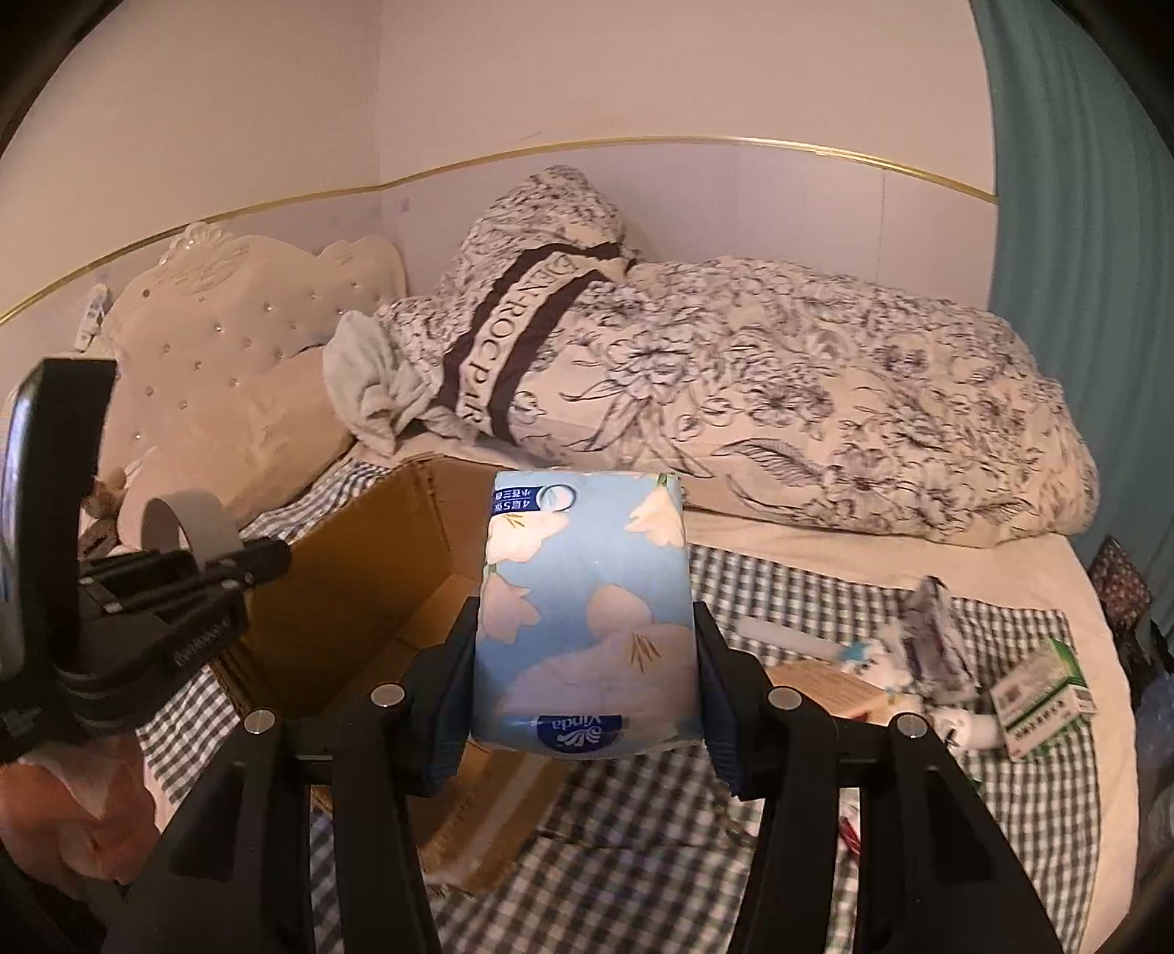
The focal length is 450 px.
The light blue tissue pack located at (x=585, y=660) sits 0.093 m from the camera.
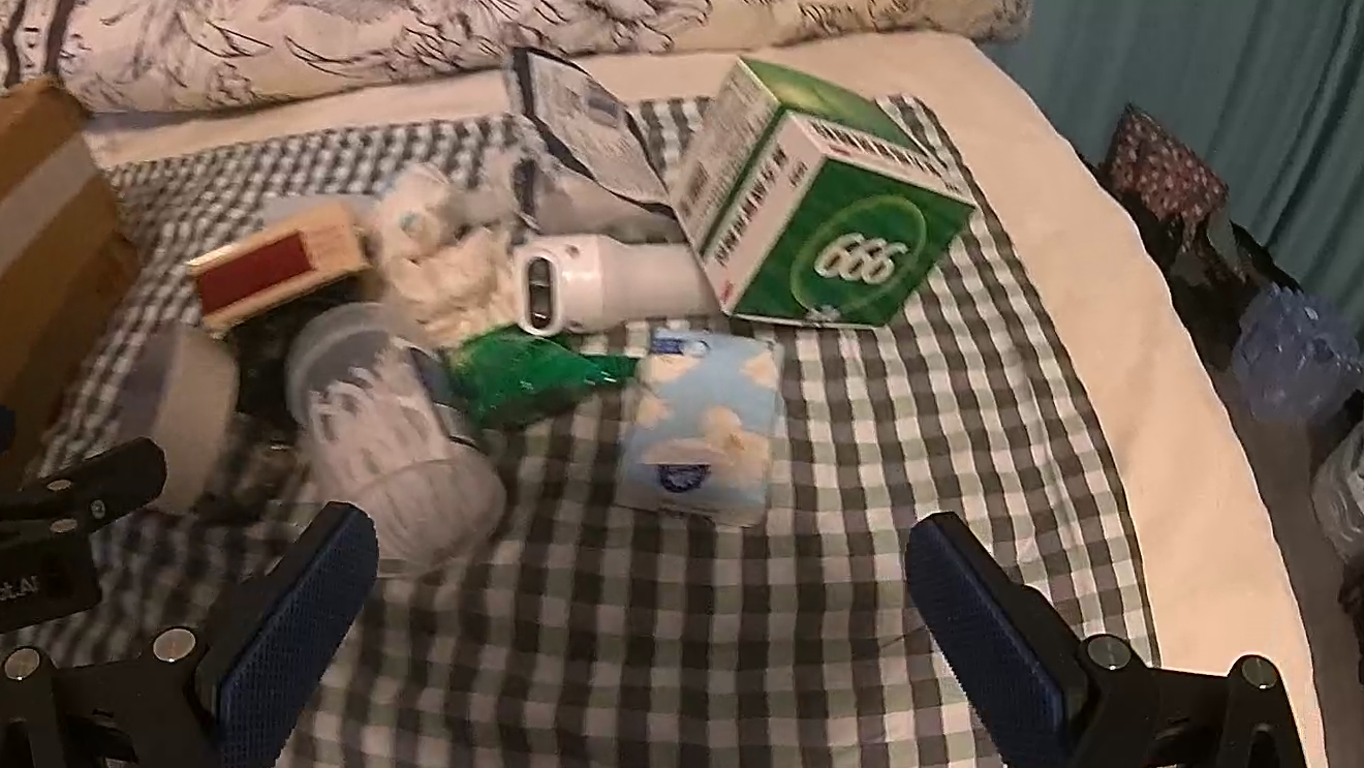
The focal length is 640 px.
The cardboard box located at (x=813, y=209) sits 0.213 m from the camera.
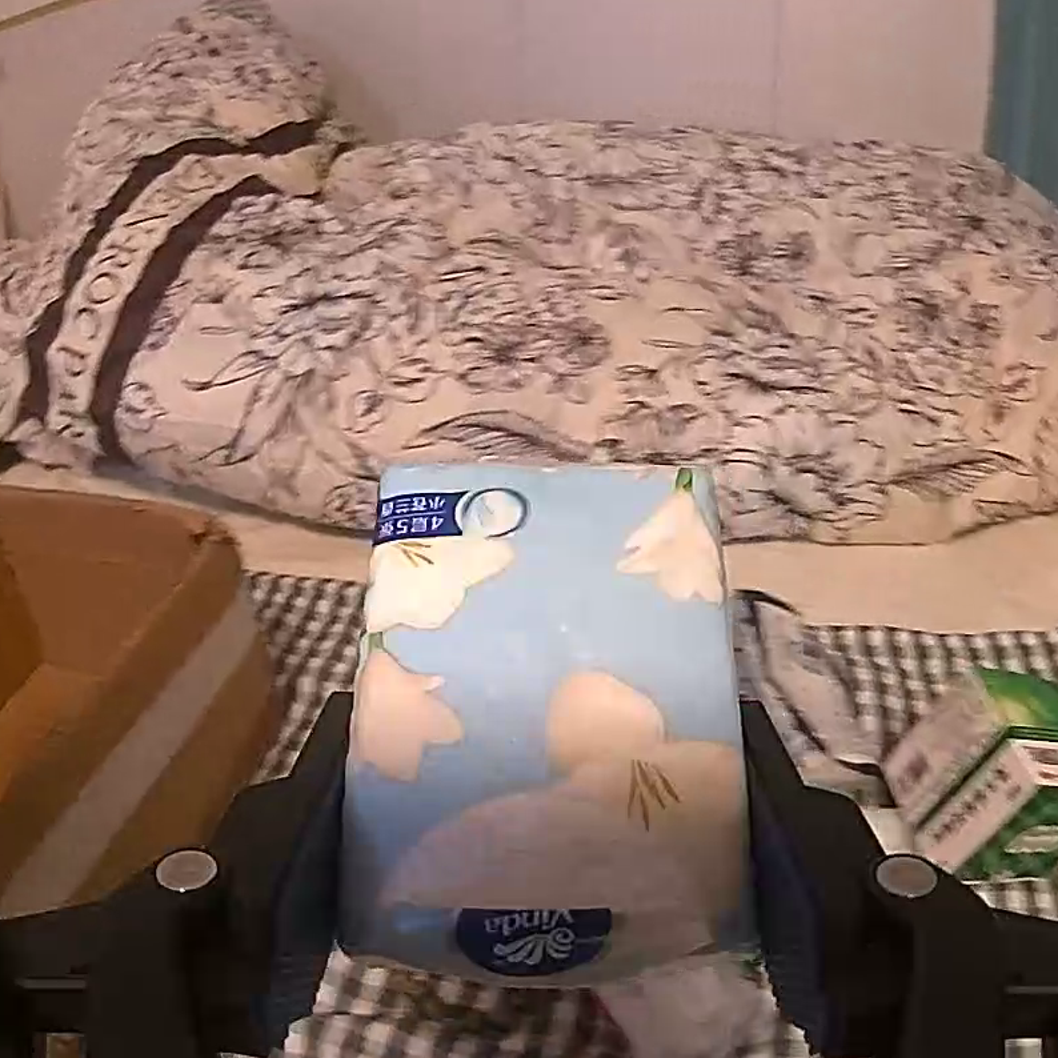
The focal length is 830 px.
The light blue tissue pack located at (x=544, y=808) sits 0.093 m from the camera.
